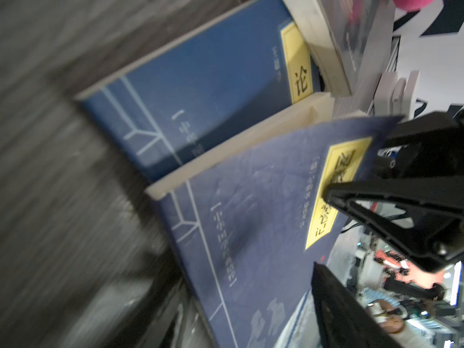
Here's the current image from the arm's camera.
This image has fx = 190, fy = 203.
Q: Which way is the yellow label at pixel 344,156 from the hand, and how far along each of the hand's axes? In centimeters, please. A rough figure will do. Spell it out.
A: right: six centimetres, up: four centimetres and forward: four centimetres
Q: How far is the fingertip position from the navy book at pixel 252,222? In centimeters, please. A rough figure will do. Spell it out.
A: three centimetres
